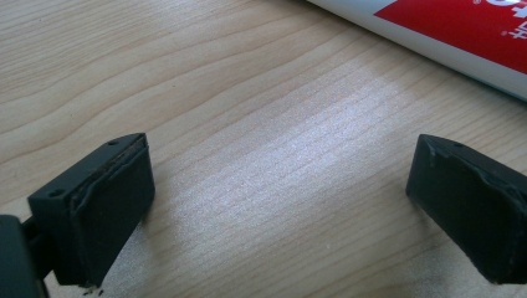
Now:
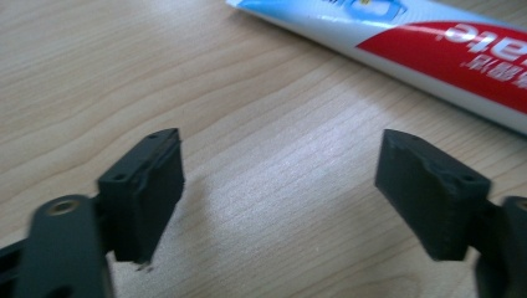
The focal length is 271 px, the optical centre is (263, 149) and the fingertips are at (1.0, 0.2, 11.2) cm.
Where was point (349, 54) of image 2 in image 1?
[366, 24]
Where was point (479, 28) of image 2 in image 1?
out of view
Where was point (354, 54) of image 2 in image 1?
[372, 23]
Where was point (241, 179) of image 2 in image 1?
[240, 163]
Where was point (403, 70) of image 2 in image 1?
[429, 42]
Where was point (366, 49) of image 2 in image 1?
[386, 17]
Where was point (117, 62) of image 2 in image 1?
[99, 29]
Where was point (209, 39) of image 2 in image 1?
[206, 5]
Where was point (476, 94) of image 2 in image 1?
[518, 70]
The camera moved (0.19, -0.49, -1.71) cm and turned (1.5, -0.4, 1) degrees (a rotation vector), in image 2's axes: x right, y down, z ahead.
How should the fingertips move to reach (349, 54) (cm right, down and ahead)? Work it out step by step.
In image 1: (366, 24)
Lens distortion: small
Without the rotation = (366, 24) rotated by (-1.5, 0.4, -1) degrees = (365, 30)
Parallax in y = 30 - 54 = -24 px
Pixels from centre = 30 - 149 = -119 px
Depth = (focal length * move down - pixels from centre * move ahead) / parallax = (271 * (-0.49) - (-119) * (-1.71)) / (-24) = (-132.79 - 203.49) / (-24) = -336.28 / (-24) = 14.0 cm
Right of the camera = (x - centre x) * depth / focal length = (349 - 263) * 14.0 / 271 = 4.4 cm
Down from the camera = (y - centre y) * depth / focal length = (54 - 149) * 14.0 / 271 = -4.9 cm
Offset = (right, down, depth) - fingertips = (4.4, -4.9, 14.0) - (1.0, 0.2, 11.2) = (3.4, -5.1, 2.8) cm
Would the fingertips close on that exact spot? no
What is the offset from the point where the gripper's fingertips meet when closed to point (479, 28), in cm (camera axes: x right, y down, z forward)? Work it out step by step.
In image 1: out of view, so can't triangulate
Estimated depth ~ 11.3 cm
Right of the camera = (x - centre x) * depth / focal length = (479 - 263) * 11.3 / 271 = 9.0 cm
Down from the camera = (y - centre y) * depth / focal length = (28 - 149) * 11.3 / 271 = -5.0 cm
Offset = (right, down, depth) - fingertips = (9.0, -5.0, 11.3) - (1.0, 0.2, 11.2) = (8.0, -5.2, 0.1) cm
Would the fingertips close on that exact spot? no
